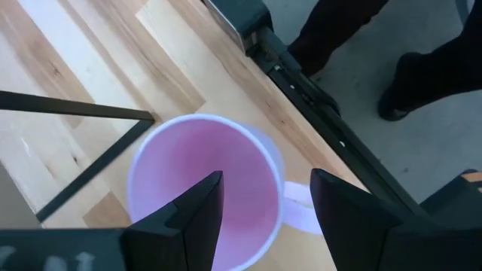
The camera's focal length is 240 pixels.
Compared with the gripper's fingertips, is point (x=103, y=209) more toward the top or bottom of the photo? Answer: Bottom.
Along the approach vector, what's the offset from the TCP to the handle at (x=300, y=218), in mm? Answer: 9 mm.
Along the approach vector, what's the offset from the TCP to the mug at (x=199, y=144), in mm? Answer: 66 mm.
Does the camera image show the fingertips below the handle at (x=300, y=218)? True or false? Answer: False.
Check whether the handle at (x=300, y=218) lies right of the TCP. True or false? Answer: True.
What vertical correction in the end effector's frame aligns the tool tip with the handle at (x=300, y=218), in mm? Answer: Down 28 mm.
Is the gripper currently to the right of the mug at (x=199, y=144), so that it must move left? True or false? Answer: True.
